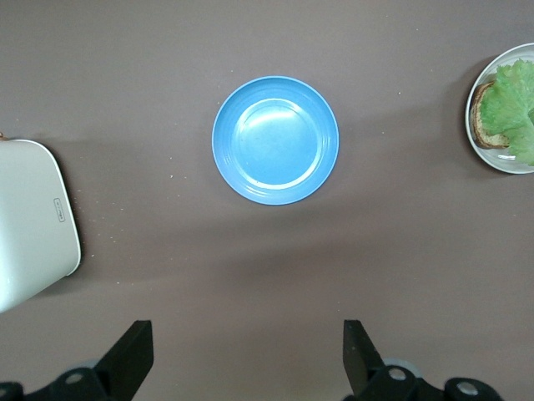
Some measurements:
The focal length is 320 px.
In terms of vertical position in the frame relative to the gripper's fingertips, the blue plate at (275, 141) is further up.
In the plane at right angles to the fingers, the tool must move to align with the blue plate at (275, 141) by 0.8 inches right and 5.1 inches up.
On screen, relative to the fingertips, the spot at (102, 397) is lower.
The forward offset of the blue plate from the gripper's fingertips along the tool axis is 14.5 inches.
